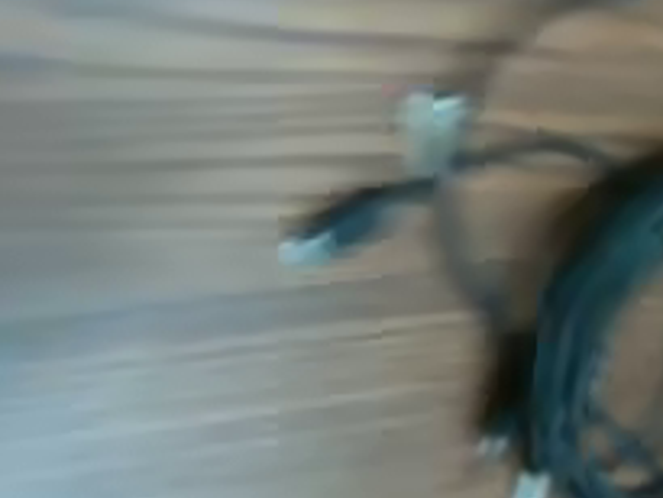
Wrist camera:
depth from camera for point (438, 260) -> 28.9 cm.
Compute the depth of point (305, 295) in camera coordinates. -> 28.0 cm.
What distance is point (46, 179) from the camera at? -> 24.8 cm.
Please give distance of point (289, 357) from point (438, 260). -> 4.8 cm.
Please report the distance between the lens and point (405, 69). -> 26.8 cm.
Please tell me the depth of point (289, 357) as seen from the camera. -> 28.3 cm.
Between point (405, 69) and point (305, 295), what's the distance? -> 6.4 cm.
